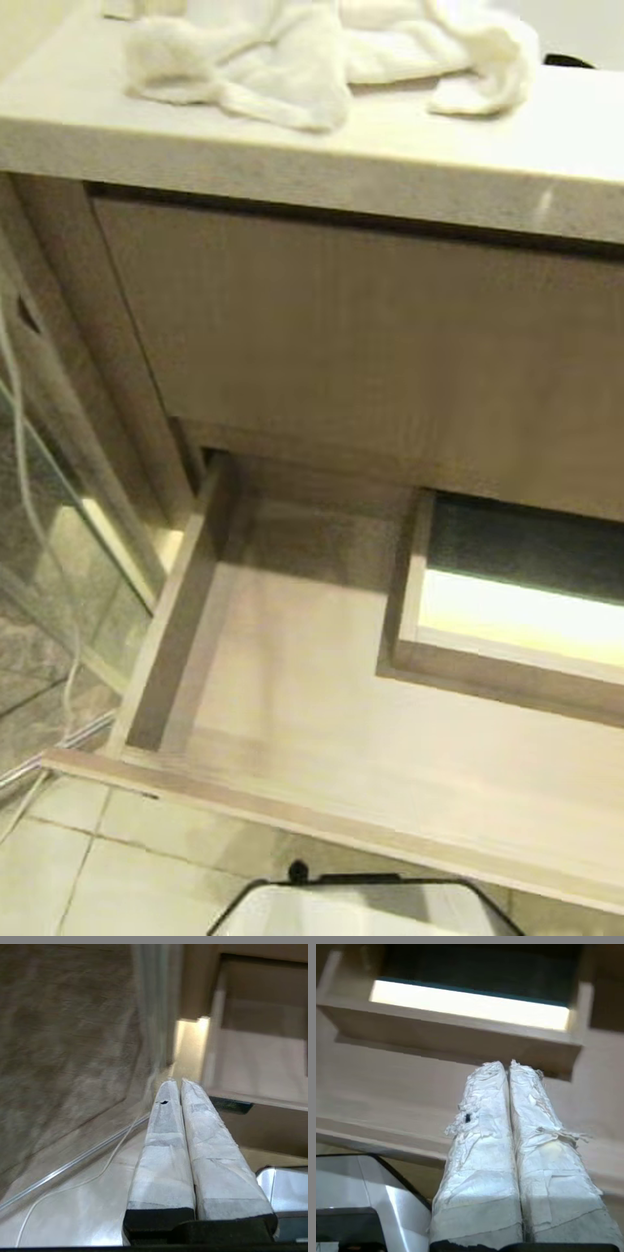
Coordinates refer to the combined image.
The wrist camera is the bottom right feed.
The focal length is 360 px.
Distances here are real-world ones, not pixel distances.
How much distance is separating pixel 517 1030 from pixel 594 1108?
203mm

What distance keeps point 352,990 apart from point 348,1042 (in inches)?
3.73

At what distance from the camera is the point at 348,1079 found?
647mm

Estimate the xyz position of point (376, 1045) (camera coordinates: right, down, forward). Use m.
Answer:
(-0.172, -0.096, 0.652)

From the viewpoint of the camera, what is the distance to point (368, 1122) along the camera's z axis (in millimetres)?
624

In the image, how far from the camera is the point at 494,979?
72.6cm

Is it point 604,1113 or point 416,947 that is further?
point 416,947

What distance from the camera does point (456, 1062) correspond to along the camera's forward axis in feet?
2.083

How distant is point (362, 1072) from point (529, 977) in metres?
0.383

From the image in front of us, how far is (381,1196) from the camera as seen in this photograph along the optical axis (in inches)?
23.36

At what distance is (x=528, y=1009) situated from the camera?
0.700 m

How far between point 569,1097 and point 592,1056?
86 mm

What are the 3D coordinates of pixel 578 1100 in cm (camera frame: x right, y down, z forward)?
(18.7, 0.5, 60.3)

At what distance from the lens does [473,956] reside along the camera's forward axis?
29.29 inches

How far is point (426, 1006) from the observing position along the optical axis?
2.367ft

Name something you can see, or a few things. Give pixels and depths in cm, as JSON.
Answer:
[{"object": "boxed cutout", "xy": [452, 1034], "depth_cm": 55.2}]

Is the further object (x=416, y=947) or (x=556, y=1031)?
(x=416, y=947)
